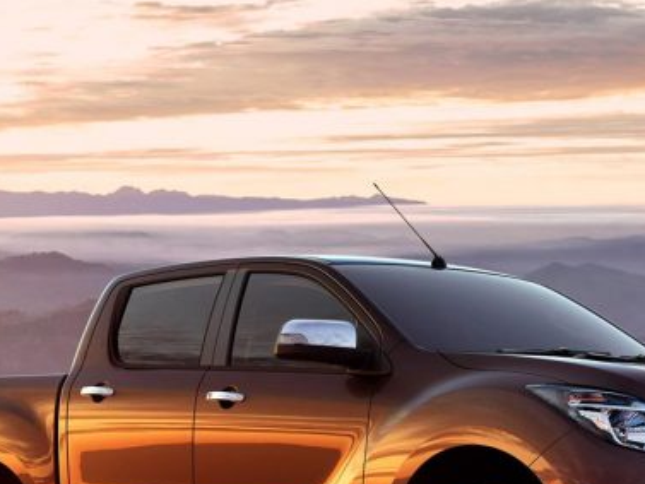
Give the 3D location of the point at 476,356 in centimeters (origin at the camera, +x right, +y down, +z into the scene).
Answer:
(71, 53, 900)

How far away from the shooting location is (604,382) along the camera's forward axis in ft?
28.0

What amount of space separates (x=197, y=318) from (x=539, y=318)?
5.82 ft

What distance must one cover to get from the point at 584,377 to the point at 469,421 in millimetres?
543

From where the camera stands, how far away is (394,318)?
9359mm

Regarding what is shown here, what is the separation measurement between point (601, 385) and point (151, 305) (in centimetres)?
294

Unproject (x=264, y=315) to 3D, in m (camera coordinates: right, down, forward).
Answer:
(-0.30, 0.37, 9.86)

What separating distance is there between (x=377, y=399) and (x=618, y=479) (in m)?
1.33

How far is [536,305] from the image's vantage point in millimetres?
10129

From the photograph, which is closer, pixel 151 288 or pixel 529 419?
pixel 529 419

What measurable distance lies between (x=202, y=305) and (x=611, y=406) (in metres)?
2.59

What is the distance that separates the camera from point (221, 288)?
10.1 meters

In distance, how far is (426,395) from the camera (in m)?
8.91

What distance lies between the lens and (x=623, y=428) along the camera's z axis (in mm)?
8384

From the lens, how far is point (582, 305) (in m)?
10.6

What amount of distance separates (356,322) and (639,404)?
160 cm

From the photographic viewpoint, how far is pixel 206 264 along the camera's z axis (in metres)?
10.3

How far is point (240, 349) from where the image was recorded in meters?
9.87

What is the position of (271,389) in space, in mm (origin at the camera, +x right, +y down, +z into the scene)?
(-252, 723, 9521)

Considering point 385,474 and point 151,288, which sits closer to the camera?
point 385,474
